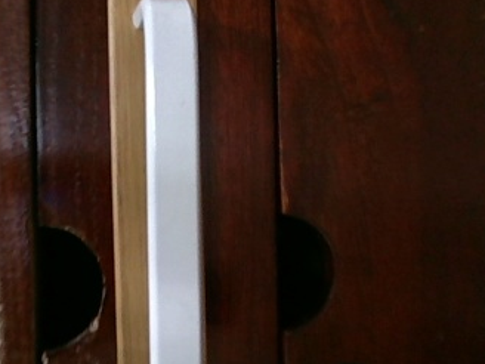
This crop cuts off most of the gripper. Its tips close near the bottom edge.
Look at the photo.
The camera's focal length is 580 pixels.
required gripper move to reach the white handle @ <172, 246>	Right by 0.3 cm, up by 3.0 cm, forward by 0.1 cm.
